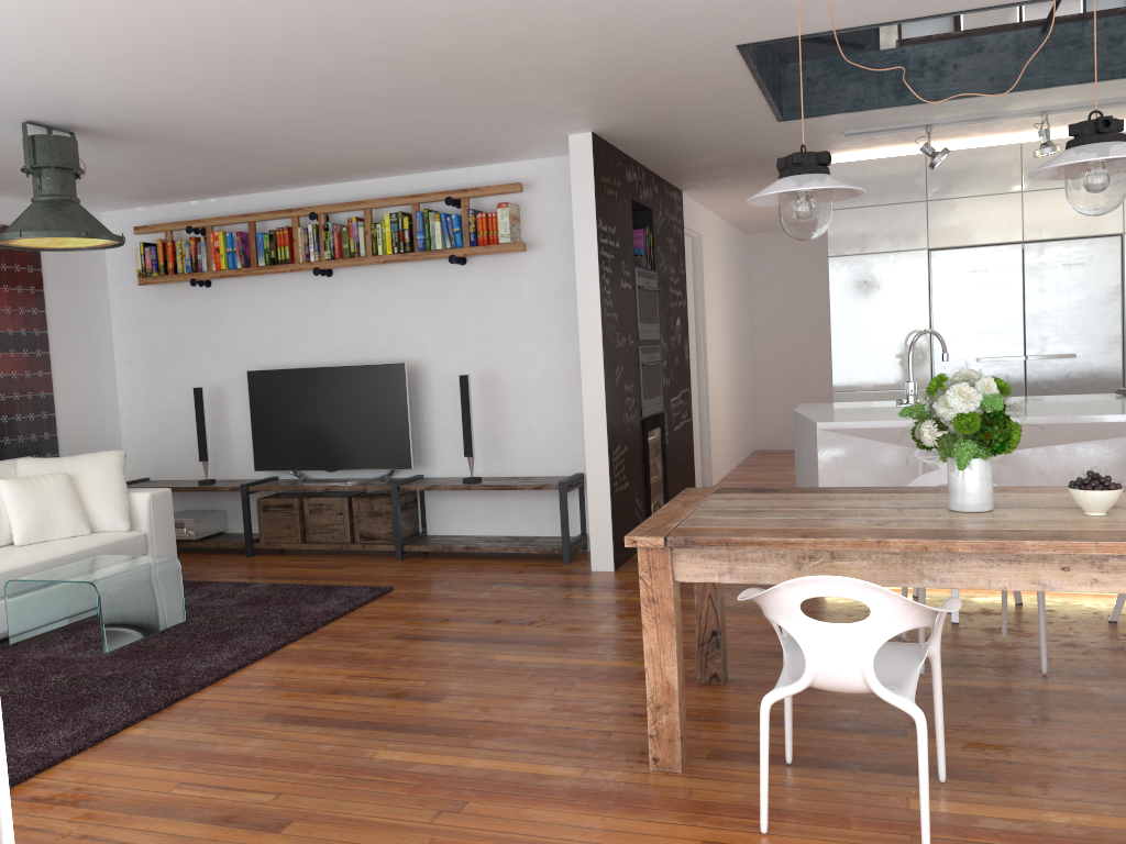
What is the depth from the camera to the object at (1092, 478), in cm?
285.6
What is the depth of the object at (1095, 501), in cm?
285.9
